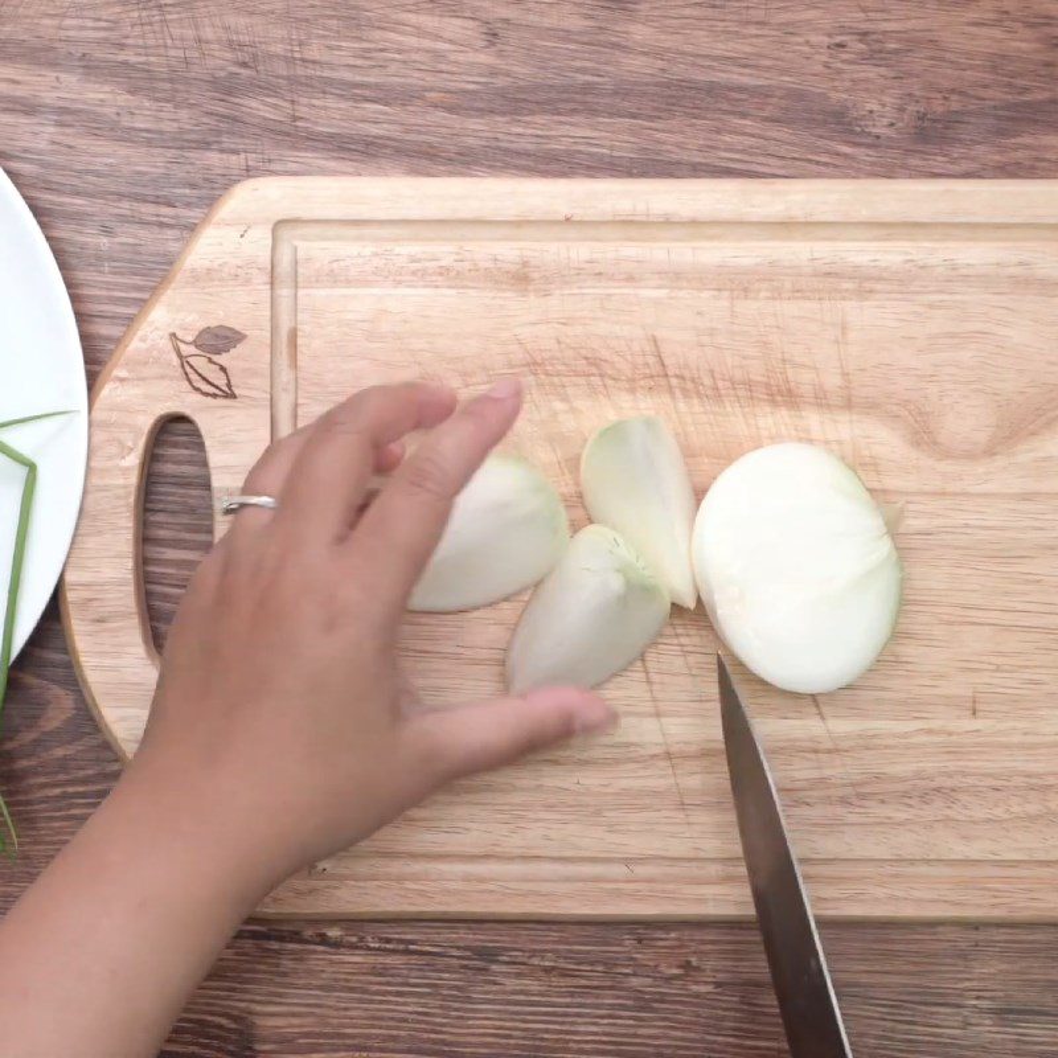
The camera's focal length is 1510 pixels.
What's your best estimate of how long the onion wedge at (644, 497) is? About 67 mm
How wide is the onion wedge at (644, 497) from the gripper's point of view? About 35 mm
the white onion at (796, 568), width About 65 mm
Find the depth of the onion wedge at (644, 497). About 505 mm
